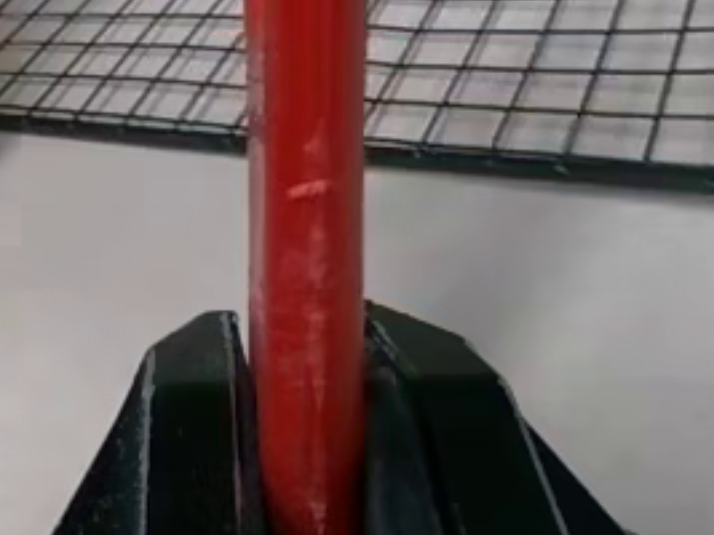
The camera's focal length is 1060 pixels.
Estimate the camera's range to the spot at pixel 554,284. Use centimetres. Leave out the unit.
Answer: 17.5
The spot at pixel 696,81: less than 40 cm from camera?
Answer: yep
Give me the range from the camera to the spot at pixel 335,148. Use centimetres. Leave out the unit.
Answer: 6.8
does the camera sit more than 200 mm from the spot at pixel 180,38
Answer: yep
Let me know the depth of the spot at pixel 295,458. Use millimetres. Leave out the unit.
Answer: 70
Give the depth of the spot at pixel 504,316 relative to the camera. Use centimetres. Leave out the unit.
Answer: 17.2
